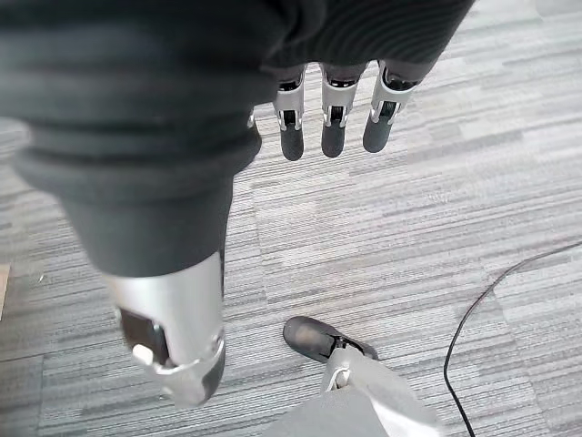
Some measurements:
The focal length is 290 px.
Which sits in front relative to the camera, point (x=569, y=208) or point (x=163, y=252)?
=> point (x=163, y=252)
Find the distance between point (x=356, y=191) and the camera. Measure in inches.
=> 24.5
does the camera sit more than 50in from point (x=266, y=319)
=> no
Kindly provide the distance between point (x=469, y=272) and point (x=356, y=191). Measure in inches.
=> 10.6
How far would I have to move to get from point (x=569, y=208) to point (x=436, y=262) in a straight line in inches?
=> 12.2
Which lies at the greater depth: point (x=105, y=246) or point (x=469, y=272)?
=> point (x=469, y=272)
Camera-to-point (x=436, y=262) range in inches?
=> 22.5
